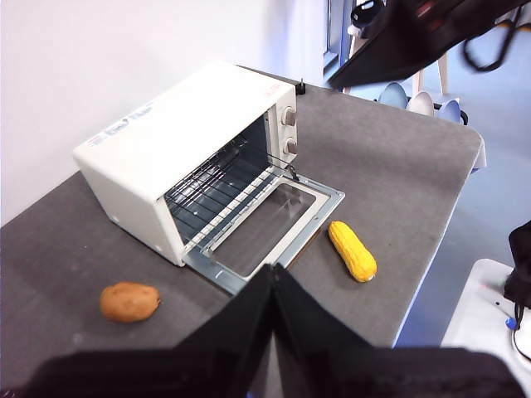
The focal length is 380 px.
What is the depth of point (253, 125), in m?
0.73
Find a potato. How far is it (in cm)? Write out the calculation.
Pixel: (126, 302)
Endpoints: (129, 282), (129, 322)
Apparent size = 322 − 282 = 40 px
Physical size ≈ 6.2 cm
Distance = focal length × physical size / apparent size = 380 × 6.2 / 40 = 58.9 cm
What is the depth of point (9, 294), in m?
0.67
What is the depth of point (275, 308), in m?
0.11
